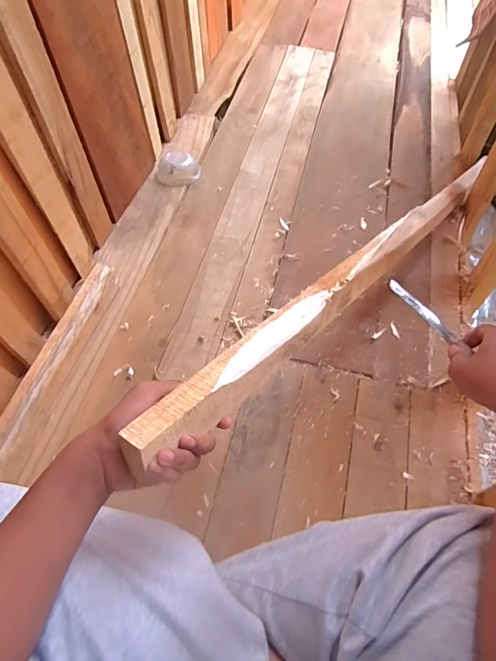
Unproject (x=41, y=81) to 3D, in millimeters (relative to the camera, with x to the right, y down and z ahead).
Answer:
(-293, -356, 582)

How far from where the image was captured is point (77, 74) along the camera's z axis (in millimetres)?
646

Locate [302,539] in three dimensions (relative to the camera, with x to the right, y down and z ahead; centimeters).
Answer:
(6.3, 23.9, 49.1)

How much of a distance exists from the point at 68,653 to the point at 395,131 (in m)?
1.12

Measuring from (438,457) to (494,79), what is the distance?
2.645 ft

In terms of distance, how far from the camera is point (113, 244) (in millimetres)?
840

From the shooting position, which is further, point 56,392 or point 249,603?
point 56,392

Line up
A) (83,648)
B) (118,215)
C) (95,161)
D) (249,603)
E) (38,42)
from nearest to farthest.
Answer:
(83,648) < (249,603) < (38,42) < (95,161) < (118,215)

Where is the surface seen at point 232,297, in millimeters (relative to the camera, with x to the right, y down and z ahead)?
(-28, -62, 770)

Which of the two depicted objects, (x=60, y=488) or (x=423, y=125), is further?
(x=423, y=125)

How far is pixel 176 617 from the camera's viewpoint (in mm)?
413

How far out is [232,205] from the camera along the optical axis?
0.90 m

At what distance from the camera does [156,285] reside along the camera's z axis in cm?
78.6

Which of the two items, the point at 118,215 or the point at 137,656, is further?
the point at 118,215

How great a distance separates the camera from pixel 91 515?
0.38 m

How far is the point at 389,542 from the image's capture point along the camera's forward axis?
400 mm

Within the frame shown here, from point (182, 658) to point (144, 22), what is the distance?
3.285ft

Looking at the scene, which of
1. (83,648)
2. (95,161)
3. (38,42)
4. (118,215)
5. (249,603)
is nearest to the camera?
(83,648)

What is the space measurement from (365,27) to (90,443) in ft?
5.01

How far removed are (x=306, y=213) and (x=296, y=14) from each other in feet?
3.13

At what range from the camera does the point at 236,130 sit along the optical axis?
1034mm

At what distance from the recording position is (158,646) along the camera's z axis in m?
0.40

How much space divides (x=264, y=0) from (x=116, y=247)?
1190 millimetres
